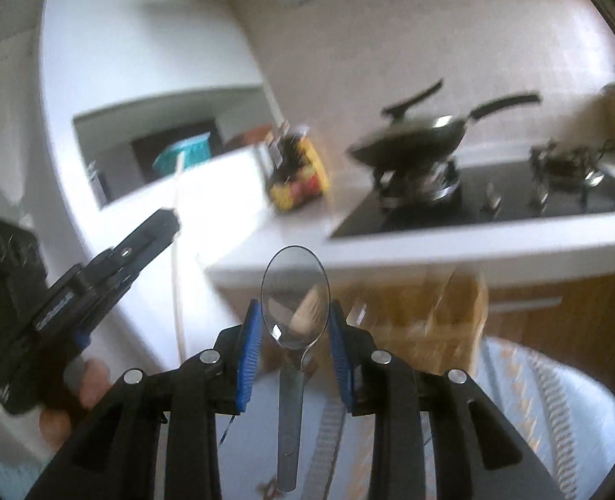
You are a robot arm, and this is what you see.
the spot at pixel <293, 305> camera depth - 5.2 inches
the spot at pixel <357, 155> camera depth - 21.1 inches
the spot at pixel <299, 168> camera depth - 33.4 inches
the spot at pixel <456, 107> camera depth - 24.7 inches
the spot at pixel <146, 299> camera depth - 19.9 inches
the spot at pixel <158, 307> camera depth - 20.8 inches
